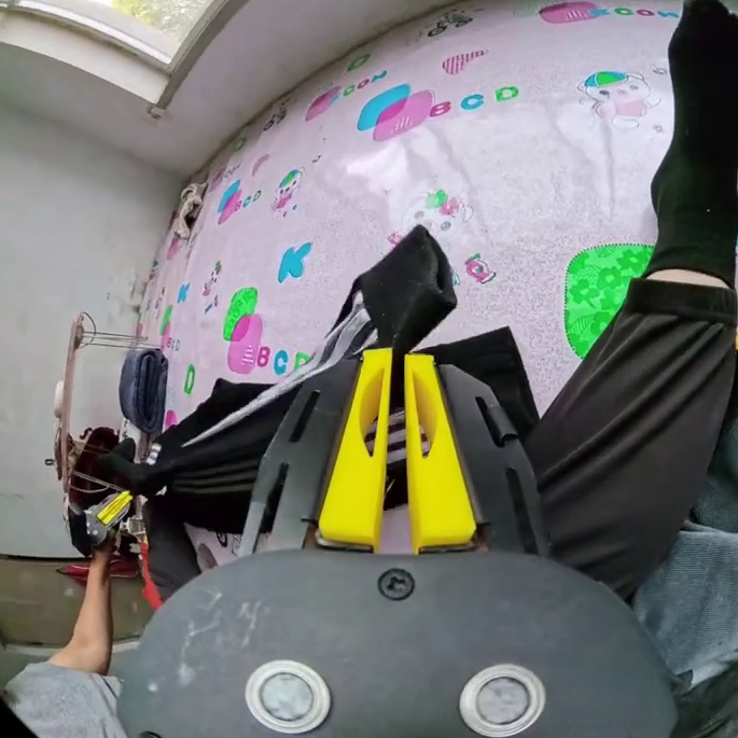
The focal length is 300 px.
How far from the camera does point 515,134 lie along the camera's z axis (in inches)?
12.92

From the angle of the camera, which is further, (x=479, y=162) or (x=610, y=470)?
(x=479, y=162)

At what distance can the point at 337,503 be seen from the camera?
0.066 m

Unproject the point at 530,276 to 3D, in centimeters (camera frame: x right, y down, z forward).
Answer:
(18.3, -10.5, 30.2)

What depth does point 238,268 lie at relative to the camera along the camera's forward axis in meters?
0.753

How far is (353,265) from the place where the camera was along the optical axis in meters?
0.477

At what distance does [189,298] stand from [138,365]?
1.003ft

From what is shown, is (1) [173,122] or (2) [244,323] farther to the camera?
(1) [173,122]

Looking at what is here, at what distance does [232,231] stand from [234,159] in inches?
22.02

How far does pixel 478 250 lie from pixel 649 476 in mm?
309

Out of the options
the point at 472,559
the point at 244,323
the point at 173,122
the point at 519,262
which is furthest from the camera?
the point at 173,122

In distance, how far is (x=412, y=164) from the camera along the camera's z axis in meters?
0.439

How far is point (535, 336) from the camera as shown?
0.291 m

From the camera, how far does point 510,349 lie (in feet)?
0.957

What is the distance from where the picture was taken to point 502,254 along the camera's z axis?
0.325 m

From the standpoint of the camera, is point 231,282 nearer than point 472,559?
No

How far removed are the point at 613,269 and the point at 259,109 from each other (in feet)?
5.109

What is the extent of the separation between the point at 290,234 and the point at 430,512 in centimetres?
67.6

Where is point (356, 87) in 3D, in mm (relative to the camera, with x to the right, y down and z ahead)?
(-55, -774, 616)

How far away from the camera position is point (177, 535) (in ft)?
2.224

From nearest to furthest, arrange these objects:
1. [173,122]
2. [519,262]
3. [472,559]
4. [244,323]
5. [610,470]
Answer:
[472,559], [610,470], [519,262], [244,323], [173,122]

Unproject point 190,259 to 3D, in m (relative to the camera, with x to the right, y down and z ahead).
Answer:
(-0.758, -0.444, 1.096)

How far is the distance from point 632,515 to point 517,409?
0.140 metres
